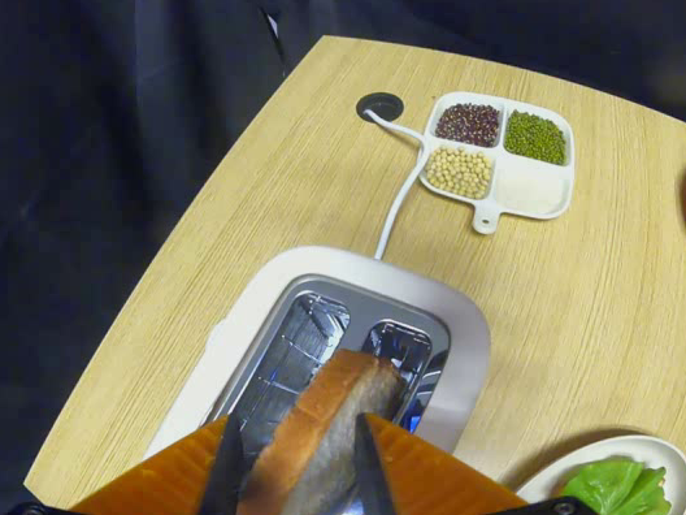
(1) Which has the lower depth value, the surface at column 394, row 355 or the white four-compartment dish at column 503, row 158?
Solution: the surface at column 394, row 355
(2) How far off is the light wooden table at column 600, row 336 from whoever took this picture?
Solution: about 0.31 m
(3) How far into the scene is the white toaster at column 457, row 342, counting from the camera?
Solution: about 0.18 m
